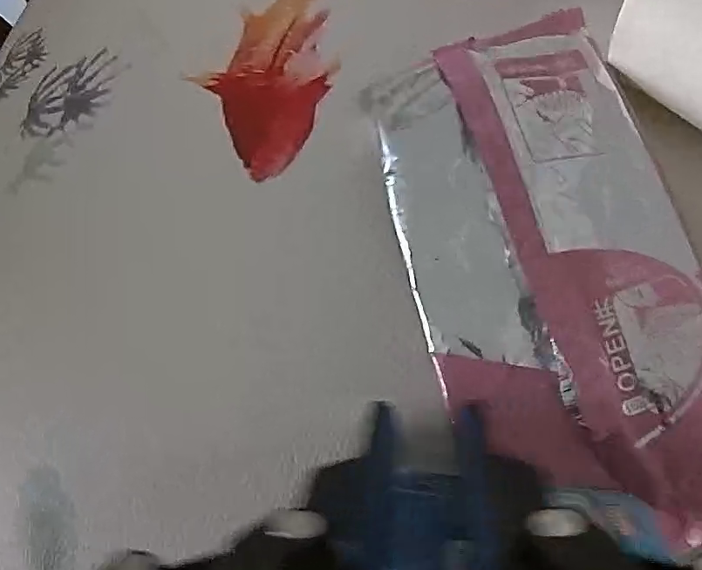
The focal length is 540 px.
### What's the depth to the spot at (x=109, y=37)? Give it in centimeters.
21

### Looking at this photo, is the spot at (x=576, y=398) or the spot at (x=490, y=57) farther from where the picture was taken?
spot at (x=490, y=57)

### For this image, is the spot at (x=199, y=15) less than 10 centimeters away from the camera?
no

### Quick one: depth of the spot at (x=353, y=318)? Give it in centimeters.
14

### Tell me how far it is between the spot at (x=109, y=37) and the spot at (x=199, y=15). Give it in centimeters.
4

